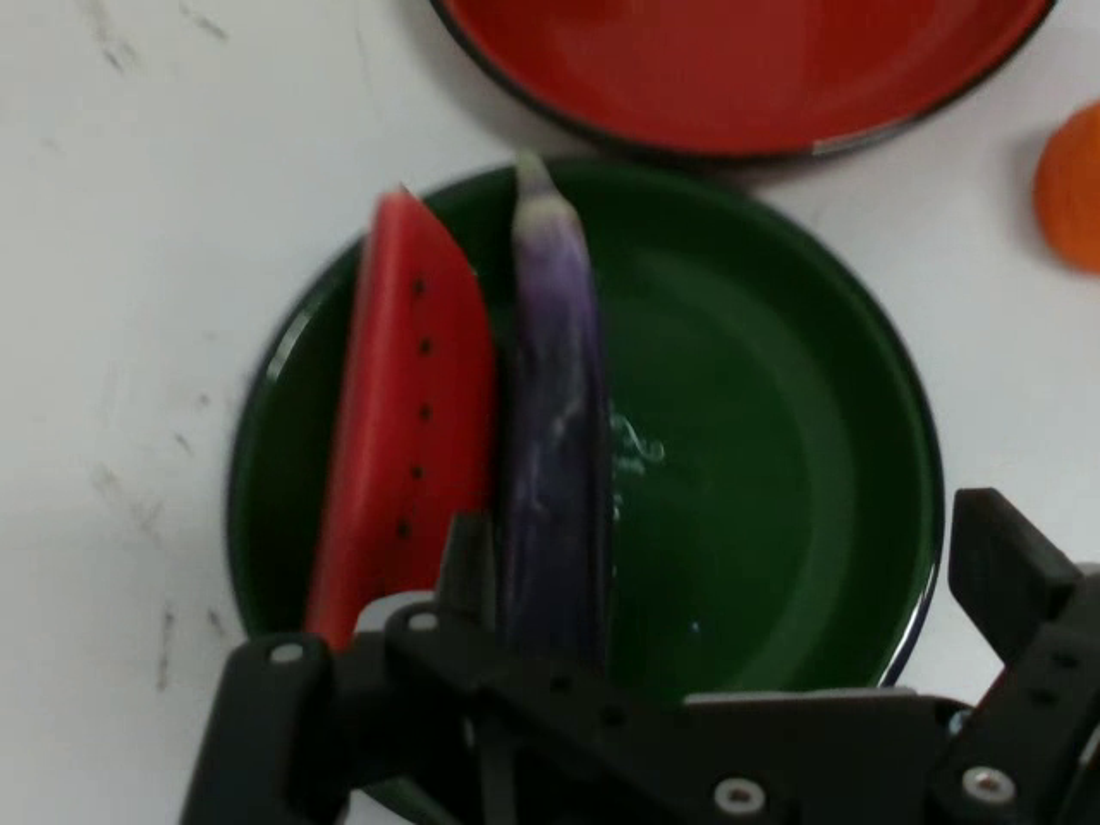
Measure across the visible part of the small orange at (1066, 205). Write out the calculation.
Actual span ~ 4.4 cm
Endpoints: (1066, 122), (1066, 260)
Apparent span = 260 - 122 = 138 px
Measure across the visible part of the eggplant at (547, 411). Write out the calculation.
Actual span ~ 2.8 cm
Endpoints: (510, 410), (607, 414)
Apparent span = sqrt((607 - 510)**2 + (414 - 410)**2) = 97 px
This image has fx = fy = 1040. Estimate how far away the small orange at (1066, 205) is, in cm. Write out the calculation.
Depth = focal length * actual span / apparent span = 1040 * 4.4 / 138 = 33.2 cm
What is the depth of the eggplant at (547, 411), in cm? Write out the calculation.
Depth = focal length * actual span / apparent span = 1040 * 2.8 / 97 = 30.0 cm
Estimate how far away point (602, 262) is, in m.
0.358
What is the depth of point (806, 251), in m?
0.333
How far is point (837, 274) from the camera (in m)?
0.330
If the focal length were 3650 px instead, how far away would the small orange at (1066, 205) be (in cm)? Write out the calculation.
Depth = focal length * actual span / apparent span = 3650 * 4.4 / 138 = 116.4 cm
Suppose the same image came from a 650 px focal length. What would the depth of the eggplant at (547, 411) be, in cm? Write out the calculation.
Depth = focal length * actual span / apparent span = 650 * 2.8 / 97 = 18.8 cm
